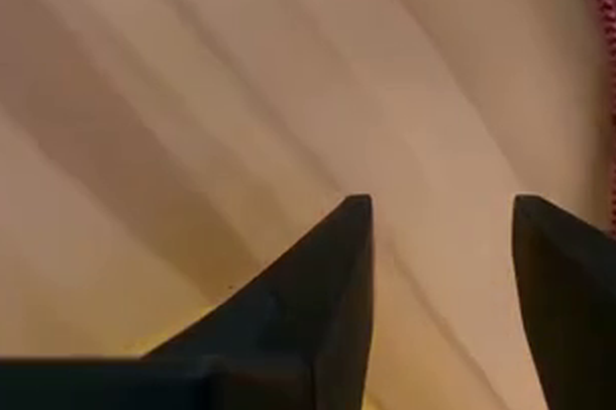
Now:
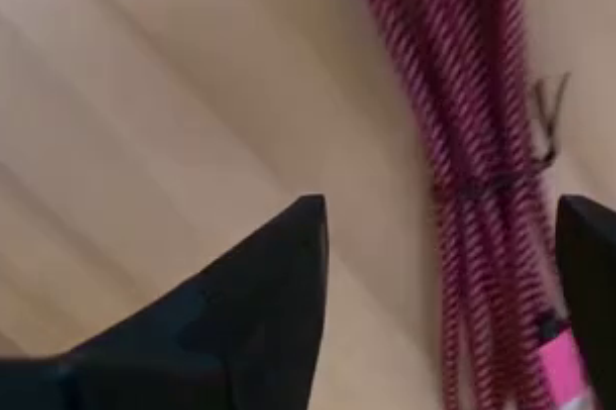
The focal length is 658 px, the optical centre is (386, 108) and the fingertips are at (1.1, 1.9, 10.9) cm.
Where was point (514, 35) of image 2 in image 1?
out of view
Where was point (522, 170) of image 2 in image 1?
out of view
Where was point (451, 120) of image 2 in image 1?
out of view
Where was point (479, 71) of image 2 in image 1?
out of view
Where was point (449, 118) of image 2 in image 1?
out of view
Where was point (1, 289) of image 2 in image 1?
[233, 185]
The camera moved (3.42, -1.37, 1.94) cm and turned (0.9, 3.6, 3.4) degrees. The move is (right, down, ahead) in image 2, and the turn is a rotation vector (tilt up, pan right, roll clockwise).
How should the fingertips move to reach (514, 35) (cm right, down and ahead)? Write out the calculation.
In image 1: out of view, so can't triangulate
Depth ≈ 12.8 cm
Right of the camera = (x - centre x) · depth / focal length = (514 - 386) · 12.8 / 658 = 2.5 cm
Down from the camera = (y - centre y) · depth / focal length = (35 - 108) · 12.8 / 658 = -1.4 cm
From the fingertips = (right, down, depth) - fingertips = (2.5, -1.4, 12.8) - (1.1, 1.9, 10.9) = (1.4, -3.3, 1.9) cm
Between the fingers? no
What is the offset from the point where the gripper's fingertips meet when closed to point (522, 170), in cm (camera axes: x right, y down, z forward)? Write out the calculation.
In image 1: out of view, so can't triangulate
Depth ≈ 13.5 cm
Right of the camera = (x - centre x) · depth / focal length = (522 - 386) · 13.5 / 658 = 2.8 cm
Down from the camera = (y - centre y) · depth / focal length = (170 - 108) · 13.5 / 658 = 1.3 cm
From the fingertips = (right, down, depth) - fingertips = (2.8, 1.3, 13.5) - (1.1, 1.9, 10.9) = (1.7, -0.6, 2.6) cm
Between the fingers? no
